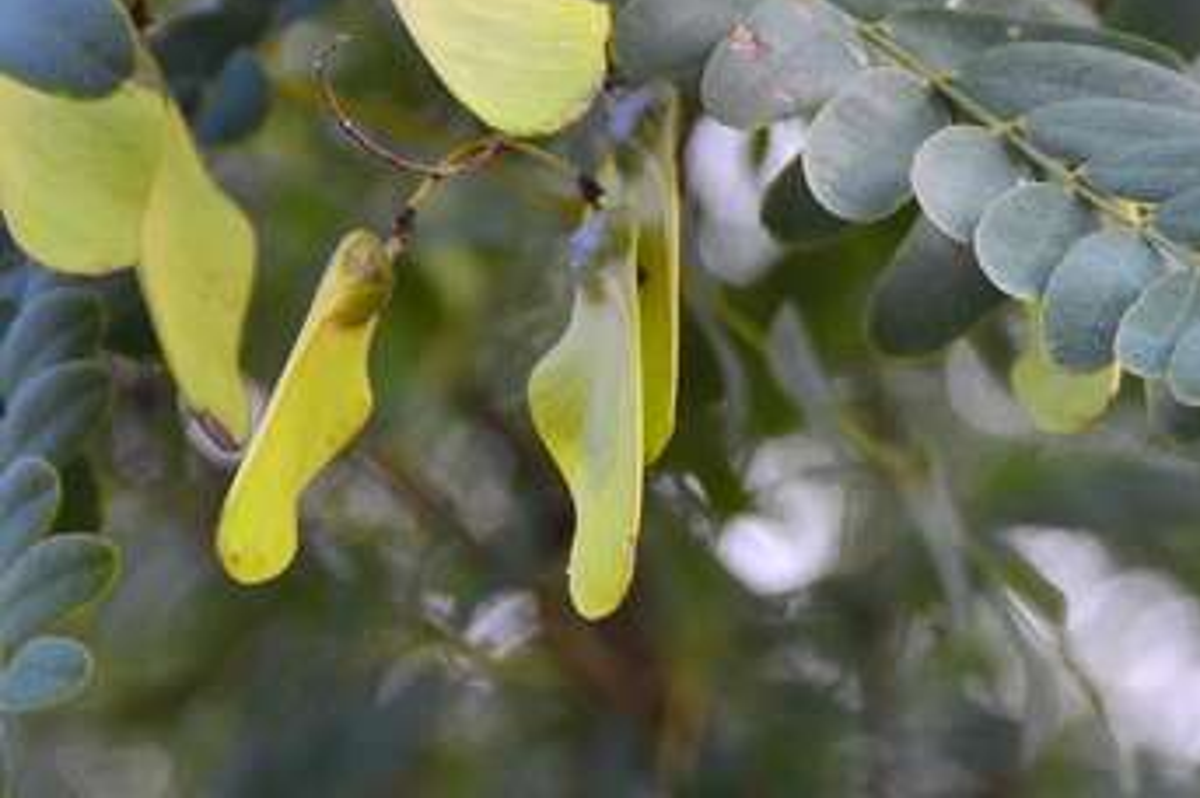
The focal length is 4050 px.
Taking depth into account, the pale yellow pod at <596, 432> and the surface at <627, 176> are 4.2 centimetres apart.
Taking depth into account, the surface at <1152, 285> and the surface at <715, 15> are 7.0 centimetres apart.
Between the surface at <239, 614> and the pale yellow pod at <596, 432>, the lens is nearest to the pale yellow pod at <596, 432>.
Measured from the camera, the surface at <627, 176> is 51.3 centimetres away.
The camera's distance to the surface at <1152, 285> comes out to 48.4 centimetres.
The estimated depth of the surface at <715, 15> from the camera is 51.5 centimetres.
